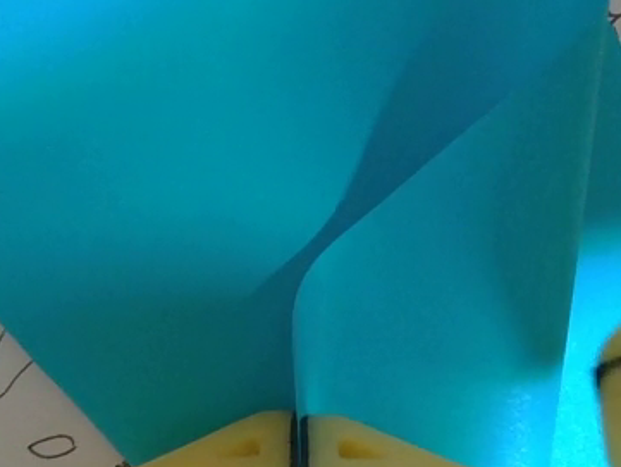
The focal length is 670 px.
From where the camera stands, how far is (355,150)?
94 millimetres

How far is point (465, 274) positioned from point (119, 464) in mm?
55

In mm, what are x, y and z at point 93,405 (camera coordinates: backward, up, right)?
(-86, -22, -28)

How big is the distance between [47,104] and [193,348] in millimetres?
36

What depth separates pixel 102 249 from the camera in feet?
0.275

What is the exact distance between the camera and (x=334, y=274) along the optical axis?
9.4cm

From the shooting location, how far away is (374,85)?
9.3 centimetres

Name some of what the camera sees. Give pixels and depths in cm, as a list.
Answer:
- sheet (160, 97): 8.4 cm

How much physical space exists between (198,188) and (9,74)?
2.7 centimetres

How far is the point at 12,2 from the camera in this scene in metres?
0.077

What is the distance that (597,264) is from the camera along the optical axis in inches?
4.34

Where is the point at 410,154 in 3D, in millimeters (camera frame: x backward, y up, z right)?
(-96, 11, 14)

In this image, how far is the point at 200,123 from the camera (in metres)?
0.086

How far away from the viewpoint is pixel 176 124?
85mm
